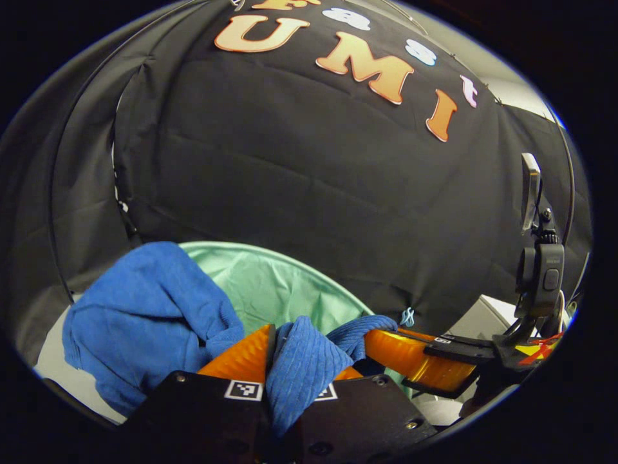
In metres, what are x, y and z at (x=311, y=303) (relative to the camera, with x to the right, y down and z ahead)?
(0.007, 0.163, 0.394)

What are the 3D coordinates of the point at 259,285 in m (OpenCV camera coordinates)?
(-0.099, 0.123, 0.395)

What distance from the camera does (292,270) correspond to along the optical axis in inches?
15.38

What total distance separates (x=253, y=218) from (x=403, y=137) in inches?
25.75

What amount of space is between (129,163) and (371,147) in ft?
2.880

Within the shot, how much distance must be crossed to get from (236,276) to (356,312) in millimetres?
239

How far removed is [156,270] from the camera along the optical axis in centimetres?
19.0

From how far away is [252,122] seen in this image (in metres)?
0.534

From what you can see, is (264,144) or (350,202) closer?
(264,144)

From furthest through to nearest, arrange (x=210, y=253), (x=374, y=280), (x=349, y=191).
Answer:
(x=374, y=280)
(x=349, y=191)
(x=210, y=253)

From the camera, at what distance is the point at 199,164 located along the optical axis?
57.2 centimetres

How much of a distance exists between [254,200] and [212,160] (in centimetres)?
20.9

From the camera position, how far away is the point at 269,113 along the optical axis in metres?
0.526

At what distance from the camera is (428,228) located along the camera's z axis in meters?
0.749

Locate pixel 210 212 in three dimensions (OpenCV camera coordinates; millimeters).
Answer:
(-345, -80, 661)

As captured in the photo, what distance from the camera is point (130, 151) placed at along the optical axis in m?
0.475

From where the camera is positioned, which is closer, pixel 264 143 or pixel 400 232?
pixel 264 143

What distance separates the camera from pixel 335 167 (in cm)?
65.2

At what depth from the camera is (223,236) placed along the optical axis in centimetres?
71.4

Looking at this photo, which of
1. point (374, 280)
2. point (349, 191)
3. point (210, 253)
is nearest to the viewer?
point (210, 253)

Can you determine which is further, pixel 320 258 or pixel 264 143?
pixel 320 258

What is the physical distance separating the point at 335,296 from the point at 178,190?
636 mm

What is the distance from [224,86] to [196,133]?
20.5 centimetres
